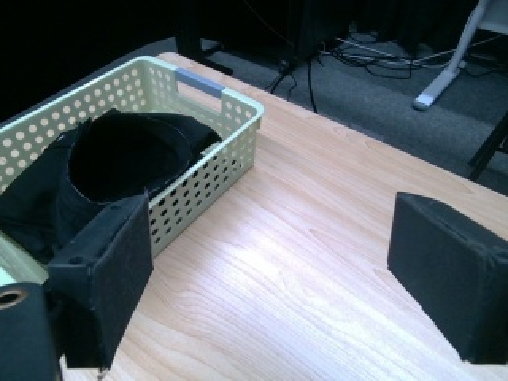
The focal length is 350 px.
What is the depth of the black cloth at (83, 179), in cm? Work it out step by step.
Actual size ≈ 23.5 cm
Edge pixels: (2, 230), (185, 116)
Size in pixels = sqrt((185 - 2)^2 + (230 - 116)^2) = 216 px
Depth = focal length * actual size / size in pixels = 350 * 23.5 / 216 = 38.1 cm
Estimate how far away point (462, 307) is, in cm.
7.2
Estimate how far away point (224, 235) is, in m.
0.371
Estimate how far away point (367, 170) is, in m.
0.431
